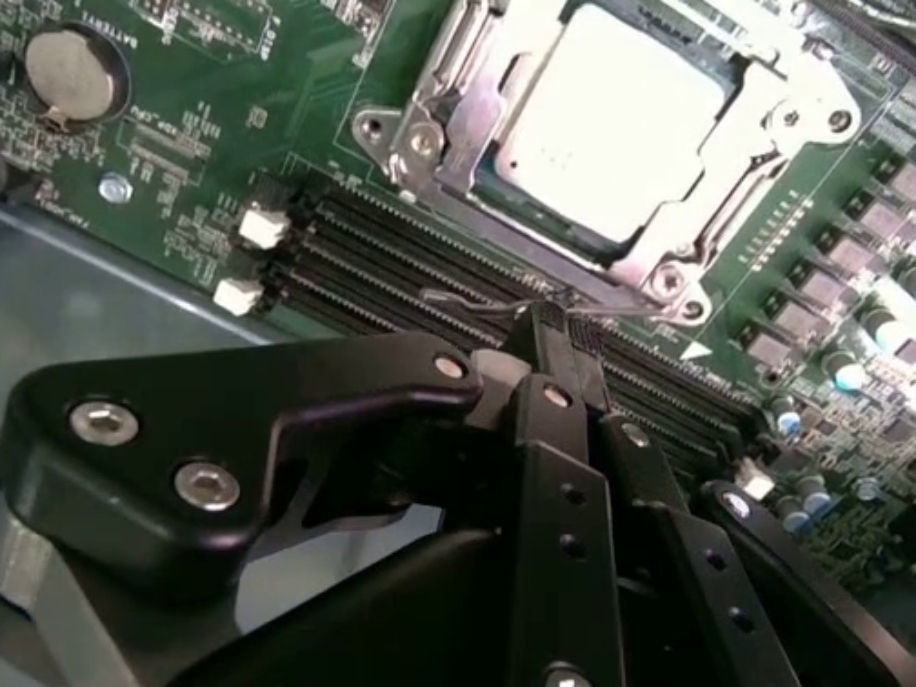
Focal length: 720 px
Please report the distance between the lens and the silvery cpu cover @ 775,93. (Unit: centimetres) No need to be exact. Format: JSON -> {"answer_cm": 16}
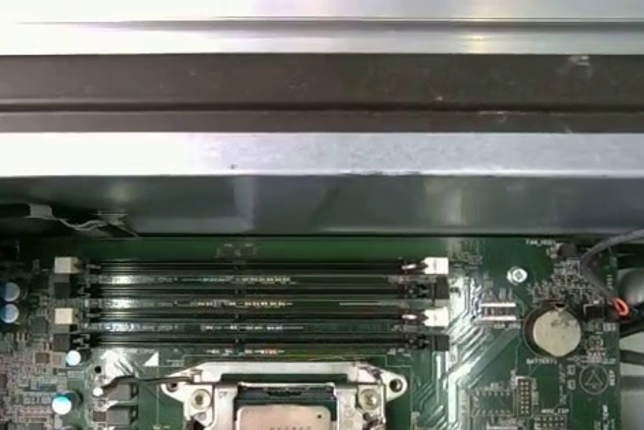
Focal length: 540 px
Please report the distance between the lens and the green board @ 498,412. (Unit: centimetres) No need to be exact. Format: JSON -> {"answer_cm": 23}
